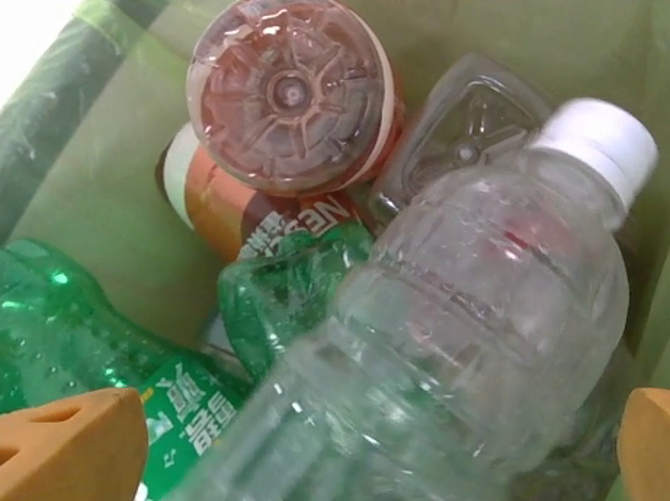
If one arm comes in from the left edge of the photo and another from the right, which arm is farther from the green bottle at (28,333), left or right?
Right.

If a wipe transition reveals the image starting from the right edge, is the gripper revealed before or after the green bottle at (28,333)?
Before.

